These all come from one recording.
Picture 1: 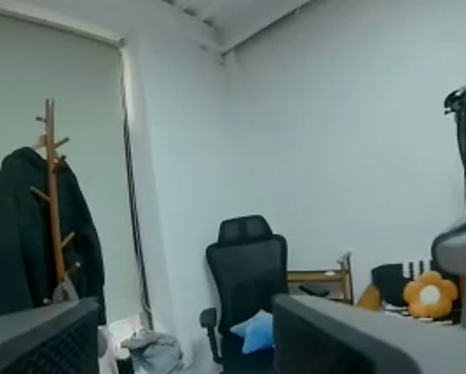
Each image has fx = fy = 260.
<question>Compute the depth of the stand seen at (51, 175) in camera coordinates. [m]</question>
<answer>0.86</answer>
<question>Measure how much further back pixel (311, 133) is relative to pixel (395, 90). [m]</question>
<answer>0.38</answer>
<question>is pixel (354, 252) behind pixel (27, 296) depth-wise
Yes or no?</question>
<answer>yes</answer>
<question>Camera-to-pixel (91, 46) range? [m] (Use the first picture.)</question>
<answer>1.65</answer>
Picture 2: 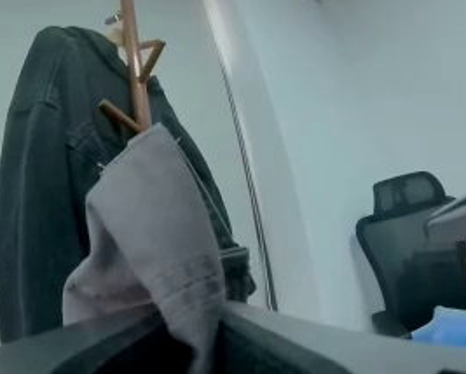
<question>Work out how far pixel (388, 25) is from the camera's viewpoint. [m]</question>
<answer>1.61</answer>
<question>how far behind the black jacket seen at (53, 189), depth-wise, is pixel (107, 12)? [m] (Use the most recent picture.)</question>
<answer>0.83</answer>
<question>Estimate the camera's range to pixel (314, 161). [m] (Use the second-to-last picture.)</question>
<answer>2.15</answer>
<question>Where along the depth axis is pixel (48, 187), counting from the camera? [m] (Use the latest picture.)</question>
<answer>0.22</answer>
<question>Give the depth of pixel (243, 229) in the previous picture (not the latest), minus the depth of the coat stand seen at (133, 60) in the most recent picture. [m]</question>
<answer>1.33</answer>
